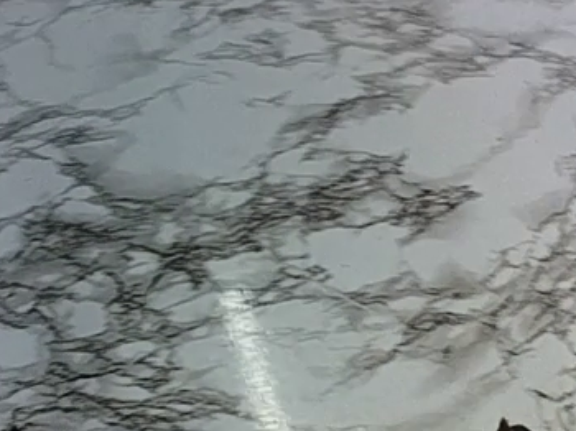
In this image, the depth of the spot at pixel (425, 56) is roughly 42 centimeters.
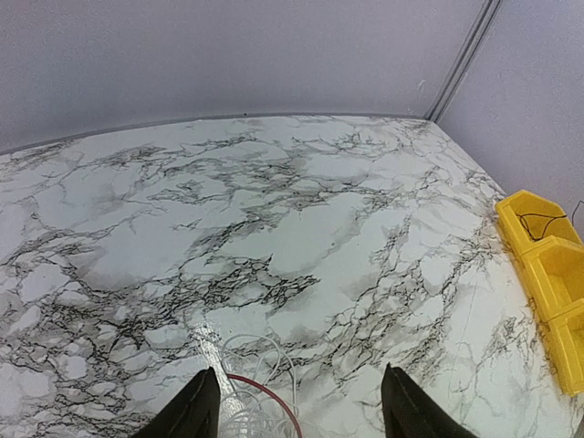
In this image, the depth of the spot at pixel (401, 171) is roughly 52 centimeters.
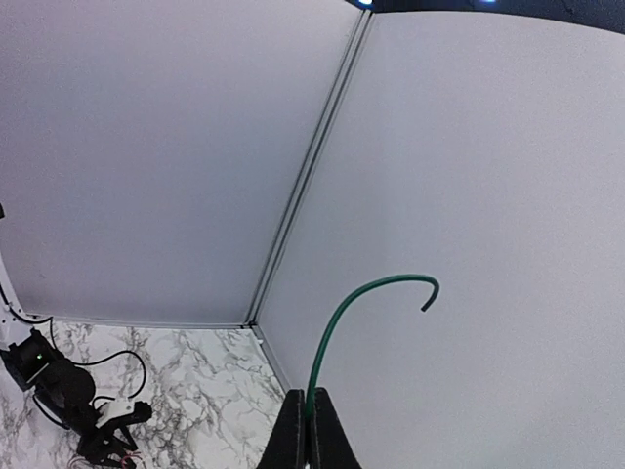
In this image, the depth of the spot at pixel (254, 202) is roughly 87 centimeters.
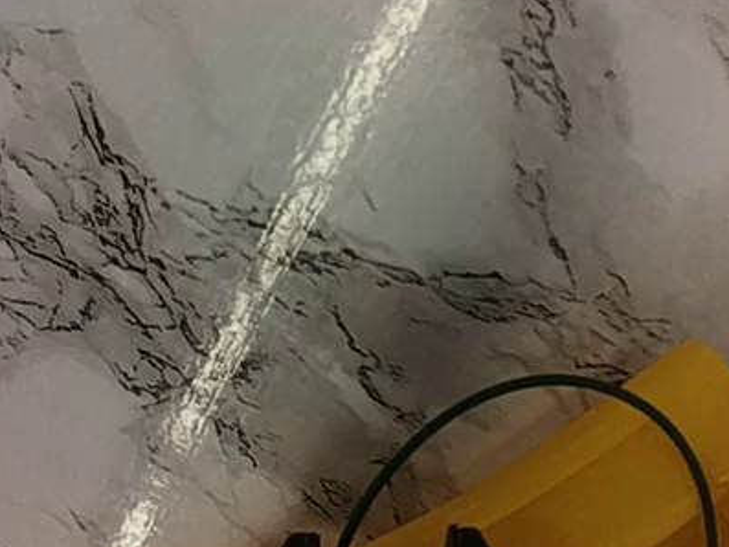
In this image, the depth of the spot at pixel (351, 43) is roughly 13 centimeters.
